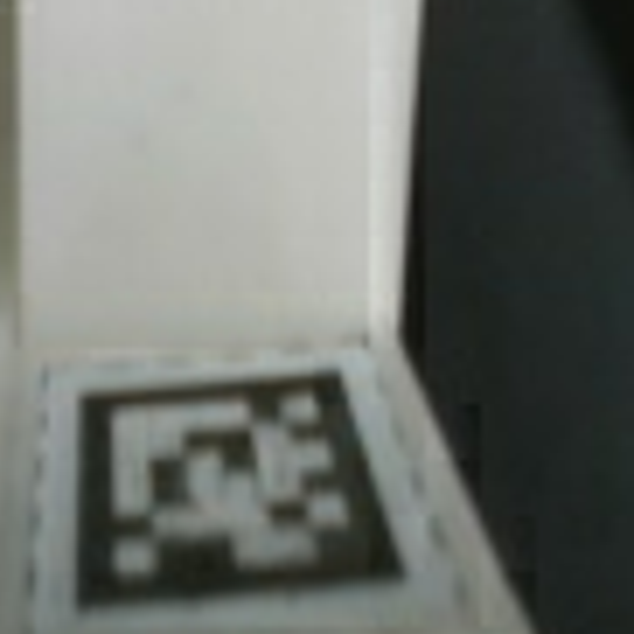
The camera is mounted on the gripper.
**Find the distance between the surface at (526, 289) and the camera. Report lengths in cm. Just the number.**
20.4

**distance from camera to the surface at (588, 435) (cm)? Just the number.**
21.2

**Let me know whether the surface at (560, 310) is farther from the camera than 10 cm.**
Yes

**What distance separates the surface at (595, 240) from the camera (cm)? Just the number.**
20.6

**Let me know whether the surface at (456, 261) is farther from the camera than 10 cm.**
Yes

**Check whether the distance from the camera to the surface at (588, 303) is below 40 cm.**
Yes

